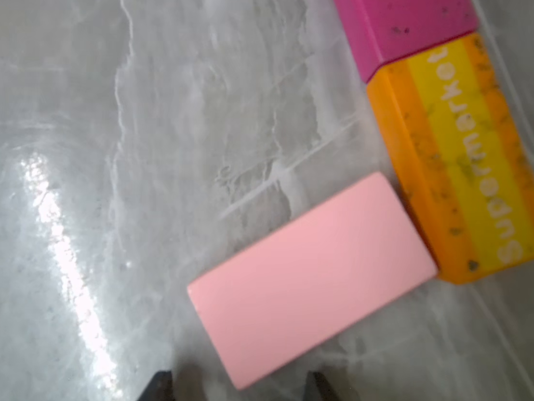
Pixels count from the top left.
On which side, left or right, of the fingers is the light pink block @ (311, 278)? right
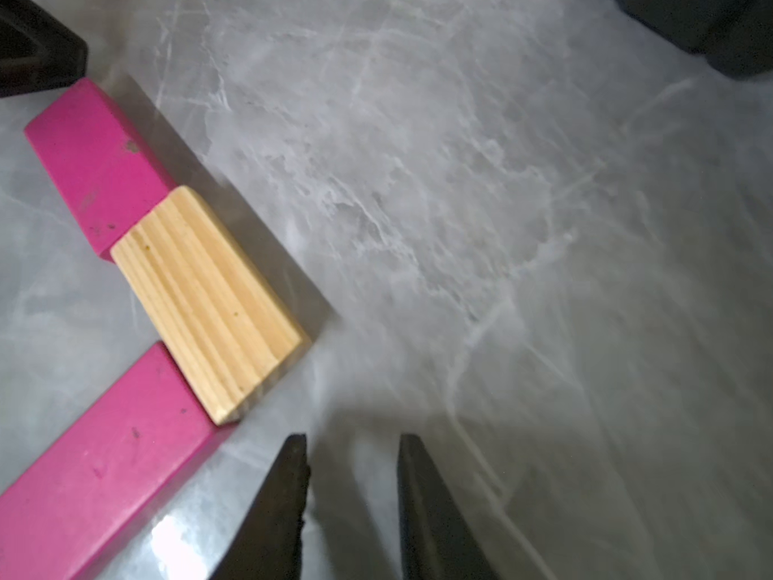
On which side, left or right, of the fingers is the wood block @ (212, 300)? left
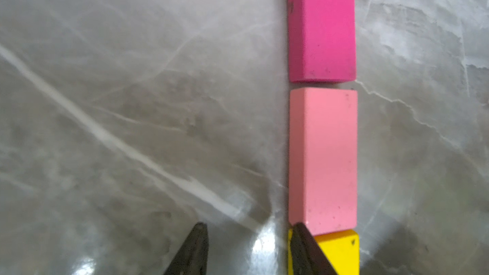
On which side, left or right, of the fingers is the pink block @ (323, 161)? right
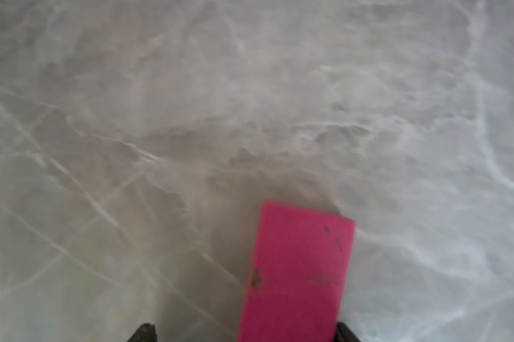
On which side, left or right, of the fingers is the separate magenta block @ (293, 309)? right
